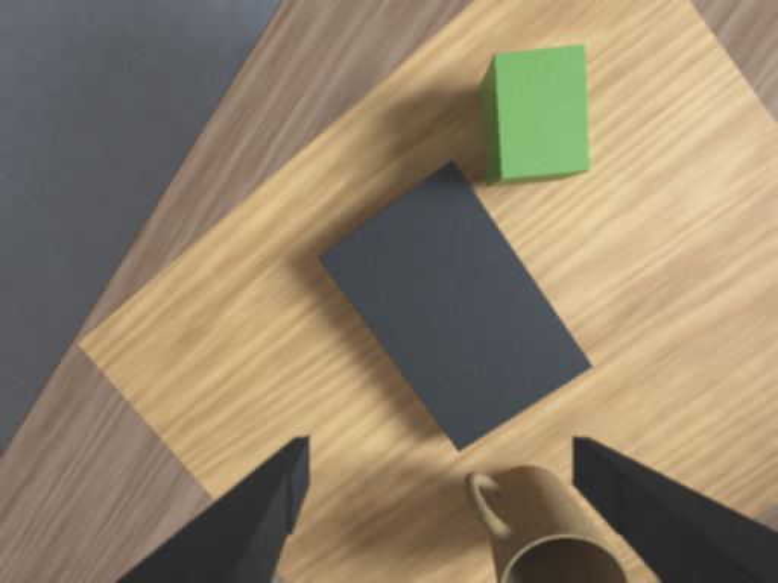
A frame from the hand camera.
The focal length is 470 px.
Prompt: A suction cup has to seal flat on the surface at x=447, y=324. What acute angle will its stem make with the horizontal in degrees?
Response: approximately 90 deg

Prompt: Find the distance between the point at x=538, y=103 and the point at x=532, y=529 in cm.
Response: approximately 26cm

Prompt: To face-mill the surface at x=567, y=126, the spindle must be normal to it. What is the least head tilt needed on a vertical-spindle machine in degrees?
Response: approximately 0 deg

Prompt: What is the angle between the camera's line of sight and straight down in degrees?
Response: approximately 8 deg

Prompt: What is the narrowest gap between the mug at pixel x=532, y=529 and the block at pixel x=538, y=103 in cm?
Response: approximately 21cm

